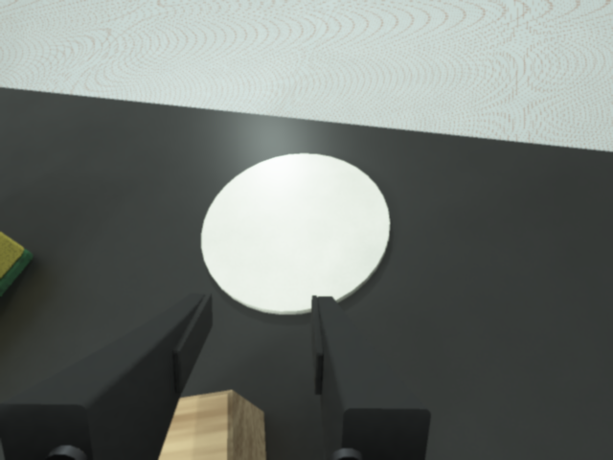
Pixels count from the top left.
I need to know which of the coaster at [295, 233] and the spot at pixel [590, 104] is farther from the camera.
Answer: Depth comparison of the coaster at [295, 233] and the spot at pixel [590, 104]: the farther is the spot at pixel [590, 104].
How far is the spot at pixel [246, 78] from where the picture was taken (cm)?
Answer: In this image, the depth of the spot at pixel [246, 78] is roughly 143.1 cm.
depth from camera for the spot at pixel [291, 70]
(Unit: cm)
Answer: Relative to the camera, the spot at pixel [291, 70] sits at a depth of 142.3 cm.
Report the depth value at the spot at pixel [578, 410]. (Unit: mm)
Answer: The z-distance from the camera to the spot at pixel [578, 410] is 137 mm.
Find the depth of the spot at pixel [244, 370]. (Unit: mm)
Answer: Looking through the camera, the spot at pixel [244, 370] is about 160 mm away.
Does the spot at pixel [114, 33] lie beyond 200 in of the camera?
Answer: no
